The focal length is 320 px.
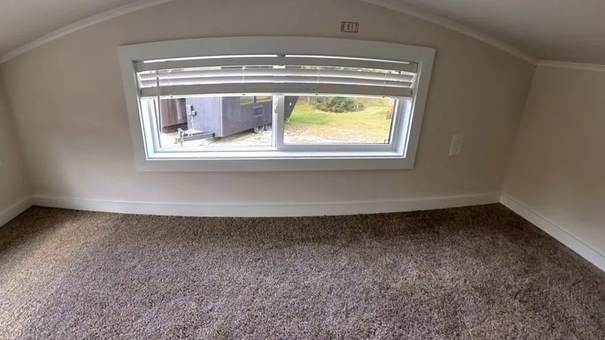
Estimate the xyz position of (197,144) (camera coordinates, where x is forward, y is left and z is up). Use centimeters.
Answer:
(225, 78, 19)

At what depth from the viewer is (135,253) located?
74.0 inches

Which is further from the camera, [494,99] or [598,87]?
[494,99]

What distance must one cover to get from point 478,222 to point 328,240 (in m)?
1.14

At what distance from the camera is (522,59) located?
7.48 ft

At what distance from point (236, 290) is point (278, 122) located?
1.10 meters

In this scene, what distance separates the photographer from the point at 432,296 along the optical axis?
173 centimetres

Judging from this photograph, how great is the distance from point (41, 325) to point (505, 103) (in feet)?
9.93

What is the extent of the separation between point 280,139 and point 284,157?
0.13 meters

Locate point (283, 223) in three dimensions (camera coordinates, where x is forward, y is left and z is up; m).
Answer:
(2.30, 0.15, -0.38)

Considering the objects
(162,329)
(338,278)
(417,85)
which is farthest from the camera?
(417,85)

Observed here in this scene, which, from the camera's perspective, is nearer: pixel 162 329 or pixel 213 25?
pixel 162 329

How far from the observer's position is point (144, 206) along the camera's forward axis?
2.27m

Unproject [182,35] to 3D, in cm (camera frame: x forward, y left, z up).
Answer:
(182, 73, 81)

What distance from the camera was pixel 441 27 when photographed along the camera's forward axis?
2051mm

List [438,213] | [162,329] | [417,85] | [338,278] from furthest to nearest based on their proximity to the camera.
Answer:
[438,213]
[417,85]
[338,278]
[162,329]

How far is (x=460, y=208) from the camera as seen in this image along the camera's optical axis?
2.62 meters

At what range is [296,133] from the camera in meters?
2.30

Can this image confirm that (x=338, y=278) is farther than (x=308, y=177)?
No

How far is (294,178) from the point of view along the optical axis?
2.29 meters

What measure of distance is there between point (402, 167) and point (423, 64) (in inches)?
28.3

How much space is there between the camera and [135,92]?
6.31 feet

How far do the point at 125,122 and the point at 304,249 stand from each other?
1.44 meters
